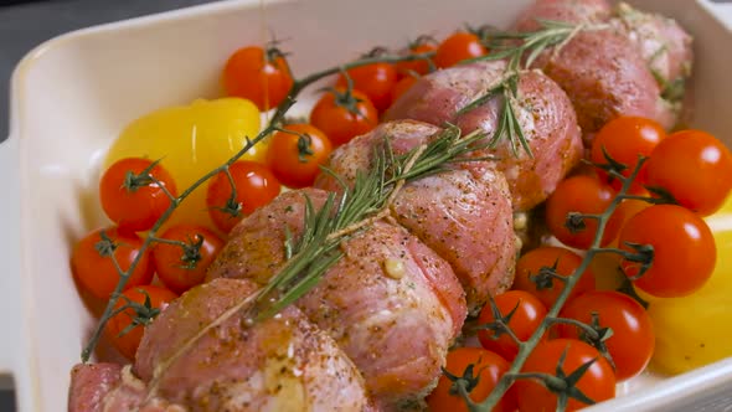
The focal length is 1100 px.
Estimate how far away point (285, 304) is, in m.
0.309
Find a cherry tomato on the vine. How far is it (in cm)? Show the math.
Location: (670, 250)
Edge pixels: (640, 211), (697, 288)
Size in the image = √((697 − 640)² + (288 − 211)²) = 96 px
True size ≈ 3.1 cm
Depth = focal length × true size / size in the image = 1100 × 3.1 / 96 = 35.5 cm
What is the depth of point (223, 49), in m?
0.452
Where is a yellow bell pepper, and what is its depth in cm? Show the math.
Location: (191, 145)
Edge pixels: (104, 168), (258, 124)
Size in the image = √((258 − 104)² + (168 − 124)²) = 160 px
True size ≈ 6.1 cm
Depth = focal length × true size / size in the image = 1100 × 6.1 / 160 = 41.9 cm
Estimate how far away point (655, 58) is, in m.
0.441
